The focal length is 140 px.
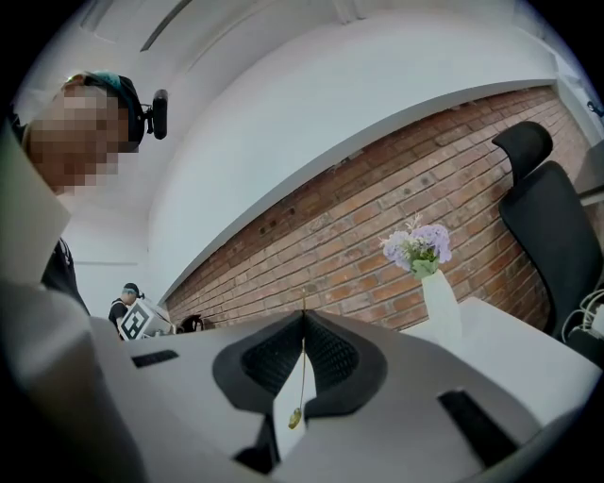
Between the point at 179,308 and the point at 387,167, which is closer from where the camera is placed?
the point at 387,167

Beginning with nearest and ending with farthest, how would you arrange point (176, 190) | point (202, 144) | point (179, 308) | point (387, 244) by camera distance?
point (387, 244)
point (202, 144)
point (176, 190)
point (179, 308)

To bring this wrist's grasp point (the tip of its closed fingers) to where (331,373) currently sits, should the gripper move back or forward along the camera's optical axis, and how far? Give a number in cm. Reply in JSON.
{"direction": "back", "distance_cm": 4.0}

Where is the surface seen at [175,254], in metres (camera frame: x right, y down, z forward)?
(-1.135, 0.114, 1.005)

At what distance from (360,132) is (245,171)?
1.697 feet

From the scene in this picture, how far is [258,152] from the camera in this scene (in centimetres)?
59.0

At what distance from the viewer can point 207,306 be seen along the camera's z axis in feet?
3.155

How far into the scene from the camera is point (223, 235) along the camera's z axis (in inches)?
27.82

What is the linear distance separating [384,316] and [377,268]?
0.606 ft

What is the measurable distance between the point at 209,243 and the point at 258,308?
448mm

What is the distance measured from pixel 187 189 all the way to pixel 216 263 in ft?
2.275

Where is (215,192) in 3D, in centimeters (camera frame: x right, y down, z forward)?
(-50.6, -27.9, 72.1)

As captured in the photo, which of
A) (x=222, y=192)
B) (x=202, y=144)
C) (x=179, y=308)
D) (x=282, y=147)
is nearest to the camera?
(x=282, y=147)

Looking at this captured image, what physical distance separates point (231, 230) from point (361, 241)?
0.630m

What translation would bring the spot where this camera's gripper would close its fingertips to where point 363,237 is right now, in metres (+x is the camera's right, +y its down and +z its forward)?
(0.232, -0.068, 0.403)

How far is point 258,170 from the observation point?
578 mm

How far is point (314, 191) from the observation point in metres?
0.612

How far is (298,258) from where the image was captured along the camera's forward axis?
62.5cm

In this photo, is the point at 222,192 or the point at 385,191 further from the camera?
the point at 222,192

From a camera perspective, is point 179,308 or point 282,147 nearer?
point 282,147

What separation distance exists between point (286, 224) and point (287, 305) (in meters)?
0.384

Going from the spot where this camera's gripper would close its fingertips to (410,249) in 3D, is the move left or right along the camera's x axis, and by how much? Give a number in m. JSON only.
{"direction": "right", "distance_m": 0.215}

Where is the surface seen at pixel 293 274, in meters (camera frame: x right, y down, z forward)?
(-0.044, 0.152, 0.630)

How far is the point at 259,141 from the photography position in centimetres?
59.5

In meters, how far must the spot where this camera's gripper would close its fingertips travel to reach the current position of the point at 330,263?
0.468

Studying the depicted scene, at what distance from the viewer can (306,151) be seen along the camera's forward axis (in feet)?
1.565

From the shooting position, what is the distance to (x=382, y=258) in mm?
473
